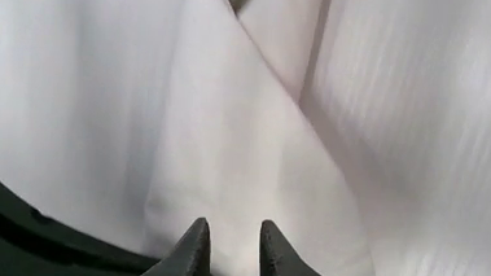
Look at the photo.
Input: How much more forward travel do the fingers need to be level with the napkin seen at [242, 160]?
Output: About 0.05 m.
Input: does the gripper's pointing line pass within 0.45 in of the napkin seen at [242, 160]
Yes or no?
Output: No.
